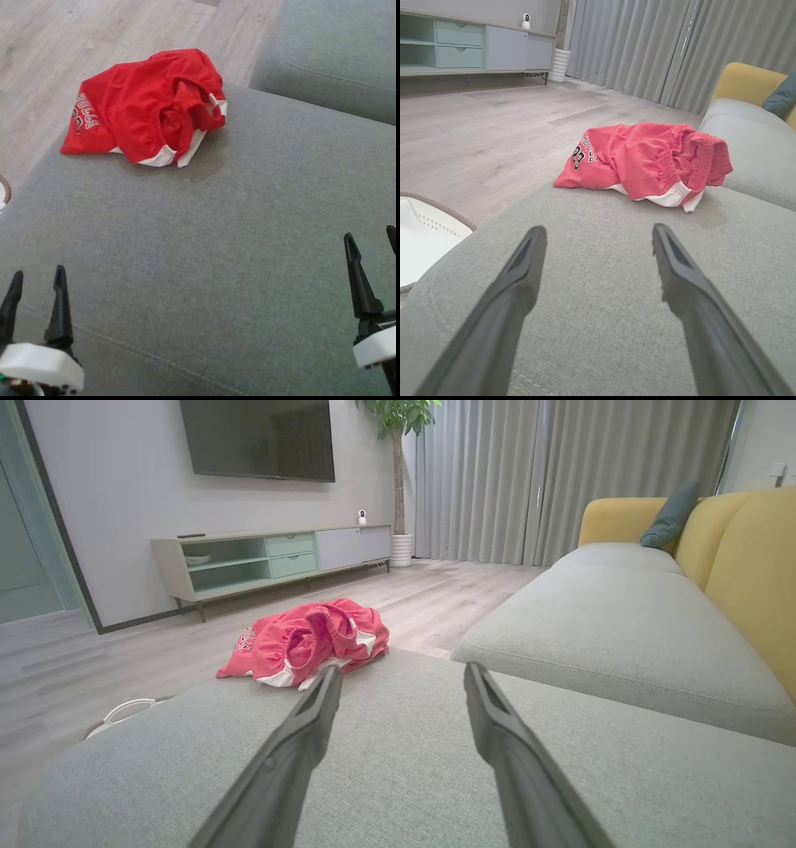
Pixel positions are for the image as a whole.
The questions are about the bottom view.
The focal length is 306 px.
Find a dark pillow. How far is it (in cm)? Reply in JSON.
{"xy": [671, 516], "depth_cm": 176.3}
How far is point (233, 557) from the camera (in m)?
2.088
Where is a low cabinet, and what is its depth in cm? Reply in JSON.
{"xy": [274, 555], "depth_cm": 222.9}
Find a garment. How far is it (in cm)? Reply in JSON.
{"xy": [308, 642], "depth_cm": 42.6}
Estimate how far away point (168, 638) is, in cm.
167.9
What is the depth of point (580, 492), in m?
3.078
